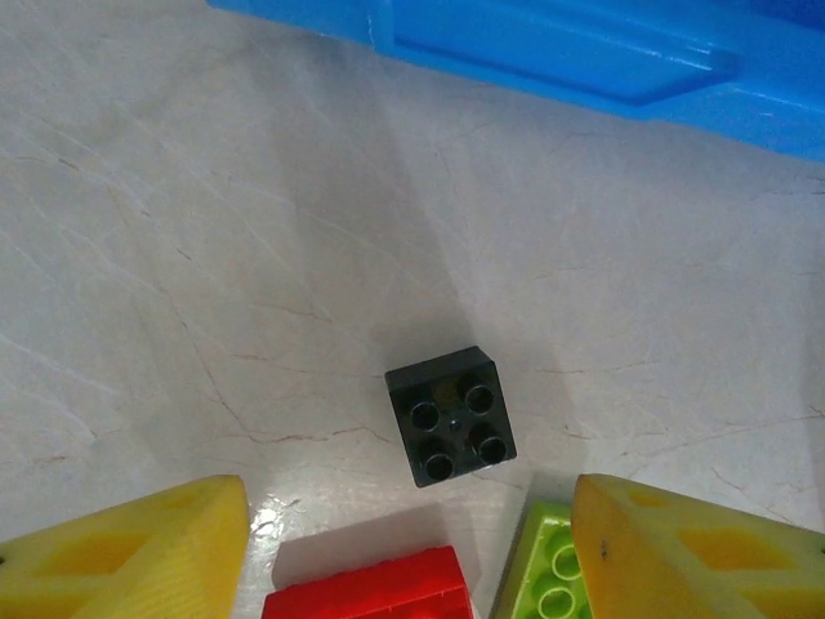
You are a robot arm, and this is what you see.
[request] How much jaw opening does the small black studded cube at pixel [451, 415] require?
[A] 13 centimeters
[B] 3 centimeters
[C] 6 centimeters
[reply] B
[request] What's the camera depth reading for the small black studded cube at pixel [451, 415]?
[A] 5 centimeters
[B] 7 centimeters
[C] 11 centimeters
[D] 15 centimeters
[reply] D
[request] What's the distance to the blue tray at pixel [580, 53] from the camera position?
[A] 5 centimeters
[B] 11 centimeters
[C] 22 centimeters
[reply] B
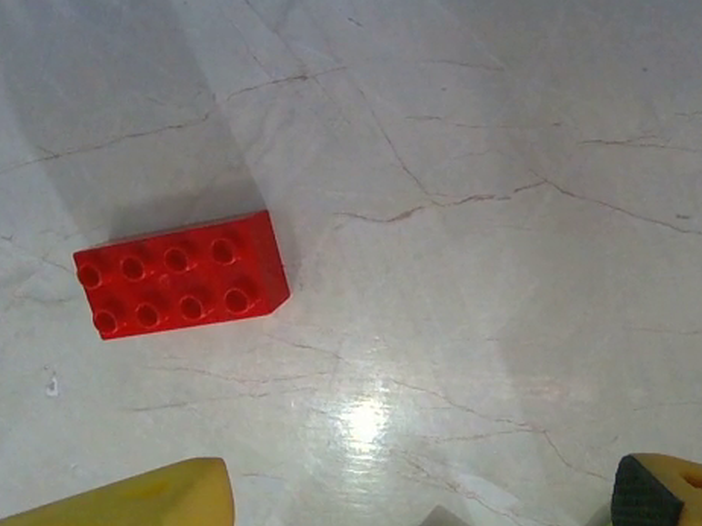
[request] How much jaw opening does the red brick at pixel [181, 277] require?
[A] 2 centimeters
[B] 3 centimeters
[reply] B
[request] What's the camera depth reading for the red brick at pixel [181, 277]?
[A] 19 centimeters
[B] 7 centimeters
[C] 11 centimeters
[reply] A
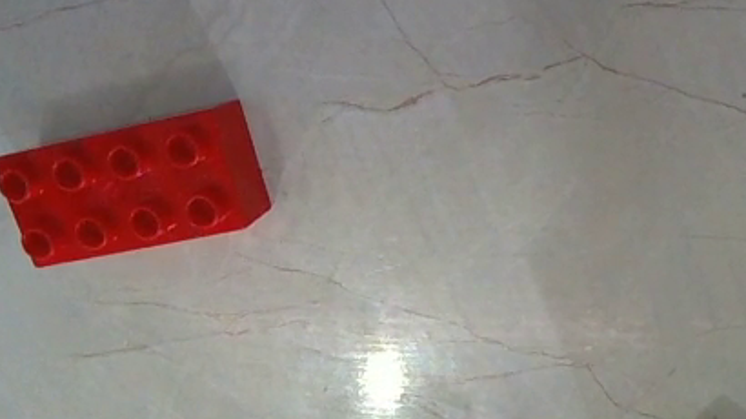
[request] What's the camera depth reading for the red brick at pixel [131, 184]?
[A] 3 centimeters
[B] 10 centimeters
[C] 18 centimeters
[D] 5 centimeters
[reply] C
